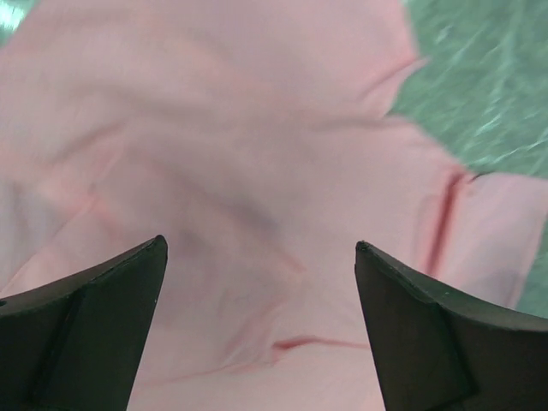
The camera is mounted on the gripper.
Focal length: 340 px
The point at (x=91, y=305): less than 0.044 metres from camera?
No.
How much depth separates the point at (x=408, y=299) from the point at (x=145, y=58)? Tell me briefly.
Close to 0.103 metres.
distance from camera to the point at (x=189, y=360)? Tell me briefly.
It's about 0.255 metres away.
how far the point at (x=408, y=299) from the point at (x=189, y=360)
Tell me briefly.
About 0.213 metres, straight-line.
Depth check: which is nearer the camera, the point at (x=114, y=269) or the point at (x=76, y=211)? Tell me briefly.
Should be the point at (x=114, y=269).
Please tell me the depth of the point at (x=77, y=203) as seen from the camera. Tell me briefly.
Estimated at 0.197 metres.
Taking depth into account, what's the distance between the point at (x=114, y=269) and the point at (x=77, y=203)? Tell me briefly.
Just about 0.116 metres.
